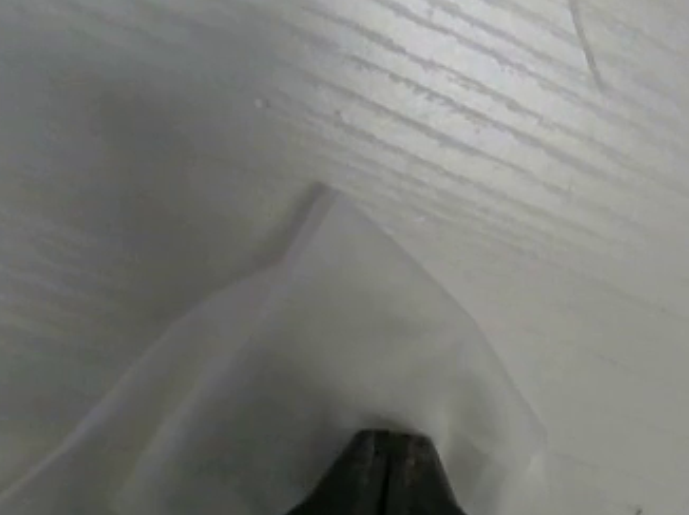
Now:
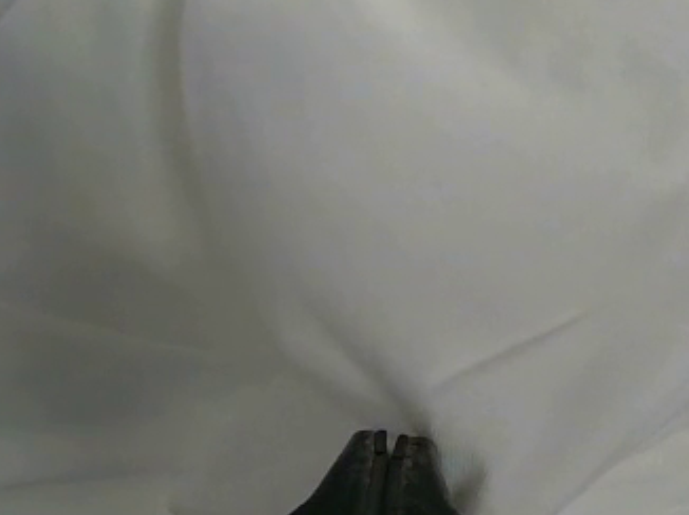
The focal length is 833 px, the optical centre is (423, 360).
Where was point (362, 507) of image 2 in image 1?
on the gripper
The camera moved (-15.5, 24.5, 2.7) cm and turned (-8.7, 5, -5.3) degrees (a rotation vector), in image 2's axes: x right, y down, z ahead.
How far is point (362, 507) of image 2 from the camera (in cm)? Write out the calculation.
Match in image 1: it moves with the camera, so can't triangulate
Depth ≈ 10.6 cm
